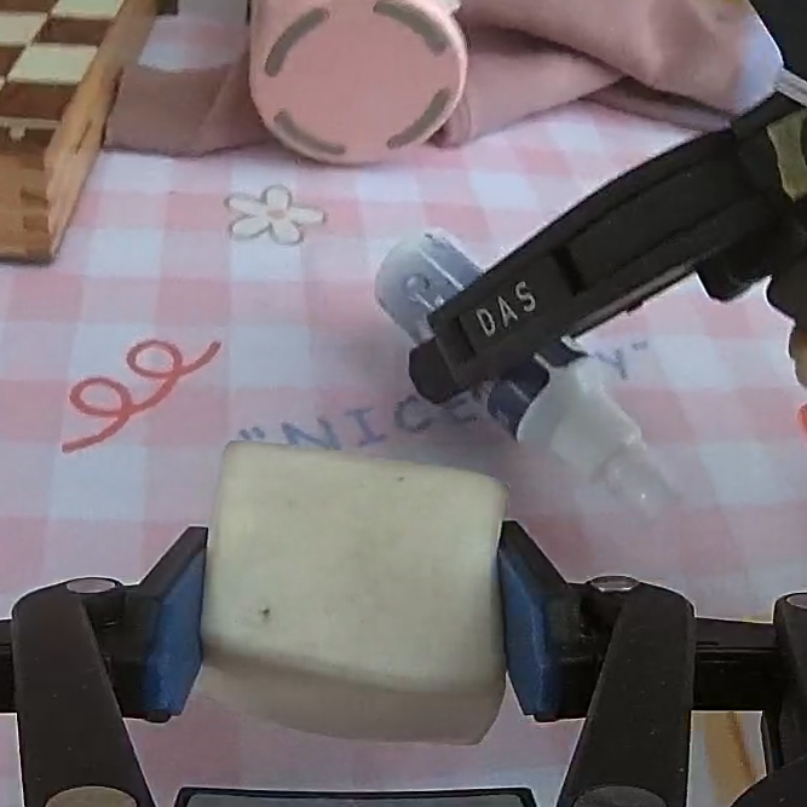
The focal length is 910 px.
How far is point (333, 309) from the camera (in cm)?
32.5
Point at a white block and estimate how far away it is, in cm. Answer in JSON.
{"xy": [352, 614], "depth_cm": 12.3}
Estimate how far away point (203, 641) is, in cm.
12.1
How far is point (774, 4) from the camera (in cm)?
14.6
